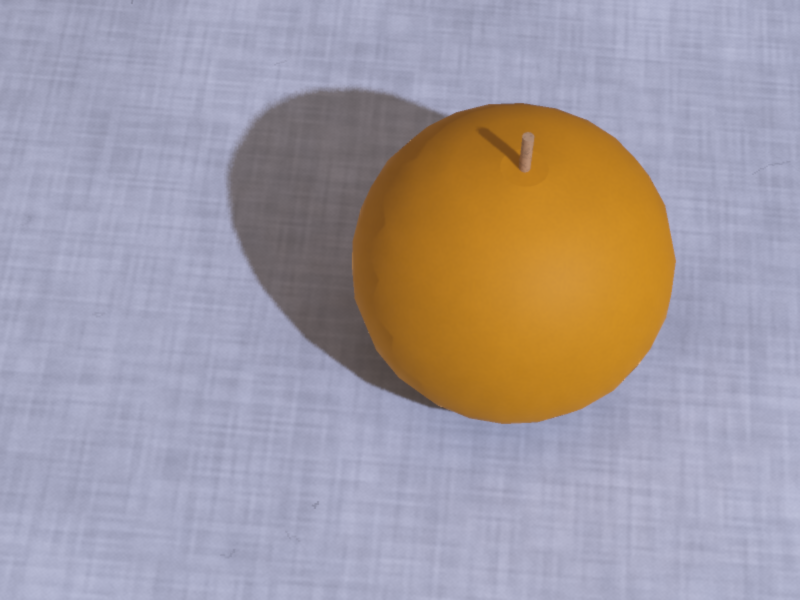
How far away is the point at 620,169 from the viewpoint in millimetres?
479

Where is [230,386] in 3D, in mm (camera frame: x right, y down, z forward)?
(-40, 20, 516)

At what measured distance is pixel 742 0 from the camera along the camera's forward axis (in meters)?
0.597

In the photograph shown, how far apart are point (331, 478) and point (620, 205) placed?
0.303ft

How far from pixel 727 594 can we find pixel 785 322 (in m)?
0.078

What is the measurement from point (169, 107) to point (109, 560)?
0.438 feet

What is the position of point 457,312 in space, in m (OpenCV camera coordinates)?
(0.012, 0.003, 0.466)

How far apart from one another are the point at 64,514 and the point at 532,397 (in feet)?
0.356

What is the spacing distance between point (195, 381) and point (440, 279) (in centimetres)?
7.9

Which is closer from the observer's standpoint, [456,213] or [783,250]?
[456,213]

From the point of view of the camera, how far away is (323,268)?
53.7 centimetres

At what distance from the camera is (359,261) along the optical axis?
0.487m

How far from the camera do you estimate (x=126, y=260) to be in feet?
1.761

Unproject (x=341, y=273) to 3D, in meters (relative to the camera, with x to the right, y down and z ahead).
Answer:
(-0.014, -0.006, 0.537)

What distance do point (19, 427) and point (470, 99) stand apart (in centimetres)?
14.8

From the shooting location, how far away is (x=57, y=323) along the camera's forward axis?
0.525 metres

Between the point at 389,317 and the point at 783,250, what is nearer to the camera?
the point at 389,317

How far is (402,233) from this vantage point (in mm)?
473

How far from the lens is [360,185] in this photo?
553mm

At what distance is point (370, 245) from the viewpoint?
48.1cm
